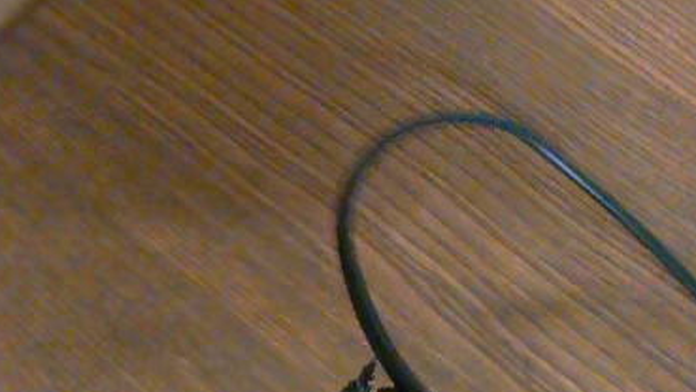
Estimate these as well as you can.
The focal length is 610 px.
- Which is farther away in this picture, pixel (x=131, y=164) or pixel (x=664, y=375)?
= pixel (x=131, y=164)
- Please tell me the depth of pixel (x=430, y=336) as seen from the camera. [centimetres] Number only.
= 16.3
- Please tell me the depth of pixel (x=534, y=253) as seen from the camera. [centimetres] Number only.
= 16.8
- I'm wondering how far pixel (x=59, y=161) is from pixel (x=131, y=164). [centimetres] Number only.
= 2.2
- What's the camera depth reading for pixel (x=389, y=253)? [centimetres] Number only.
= 17.1
